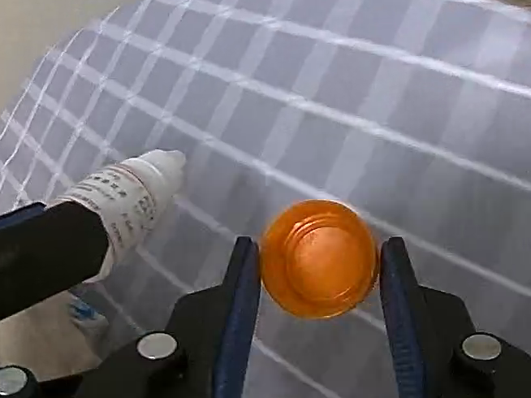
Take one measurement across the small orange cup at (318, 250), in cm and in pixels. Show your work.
Physical span ~ 3.1 cm
Edges: (316, 199), (322, 318)
Apparent span = sqrt((322 - 316)**2 + (318 - 199)**2) = 119 px
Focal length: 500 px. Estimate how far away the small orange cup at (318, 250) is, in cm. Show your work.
Depth = focal length * physical span / apparent span = 500 * 3.1 / 119 = 13.0 cm
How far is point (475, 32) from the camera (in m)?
0.194
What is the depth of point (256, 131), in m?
0.228
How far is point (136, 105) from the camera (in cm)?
27.8
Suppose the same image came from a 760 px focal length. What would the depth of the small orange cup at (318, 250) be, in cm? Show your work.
Depth = focal length * physical span / apparent span = 760 * 3.1 / 119 = 19.8 cm
